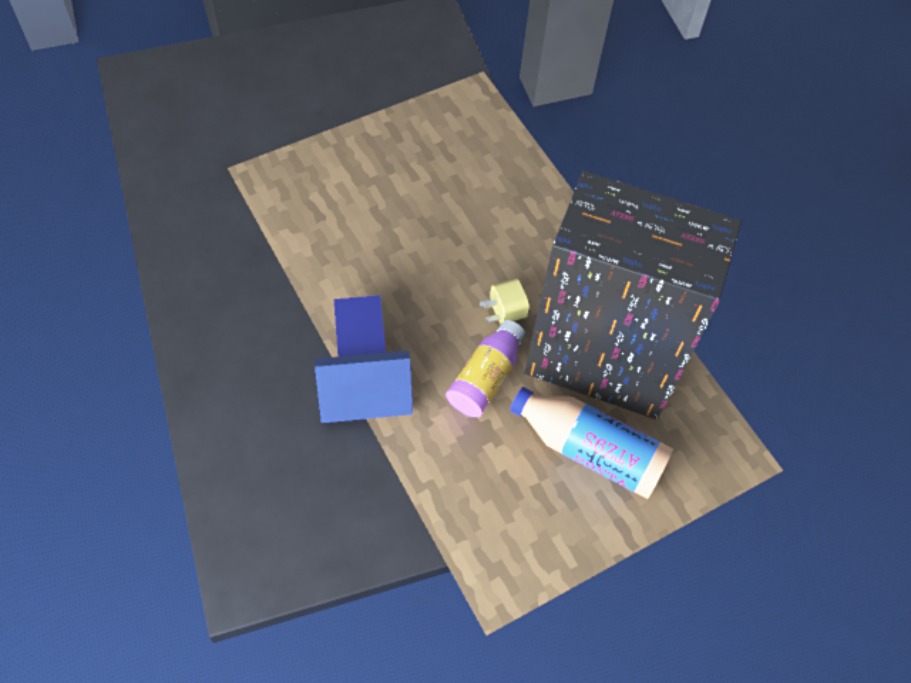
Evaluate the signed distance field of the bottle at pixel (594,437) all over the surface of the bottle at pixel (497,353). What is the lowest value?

24 millimeters.

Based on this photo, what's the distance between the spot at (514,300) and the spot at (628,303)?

213 millimeters.

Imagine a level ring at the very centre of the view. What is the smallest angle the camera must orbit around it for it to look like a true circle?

30°.

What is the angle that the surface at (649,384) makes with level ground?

90°.

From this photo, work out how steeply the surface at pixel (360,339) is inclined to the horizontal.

0°.

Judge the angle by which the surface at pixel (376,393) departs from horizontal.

62°.

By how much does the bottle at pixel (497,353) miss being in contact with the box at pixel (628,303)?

12 millimeters.

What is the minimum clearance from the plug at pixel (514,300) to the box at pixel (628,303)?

20 millimeters.

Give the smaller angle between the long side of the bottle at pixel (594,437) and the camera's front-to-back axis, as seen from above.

65°.

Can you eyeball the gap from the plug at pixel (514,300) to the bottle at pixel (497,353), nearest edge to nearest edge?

8 millimeters.

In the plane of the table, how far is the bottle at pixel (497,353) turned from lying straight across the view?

59°.

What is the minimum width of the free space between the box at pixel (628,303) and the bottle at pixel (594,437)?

26 millimeters.

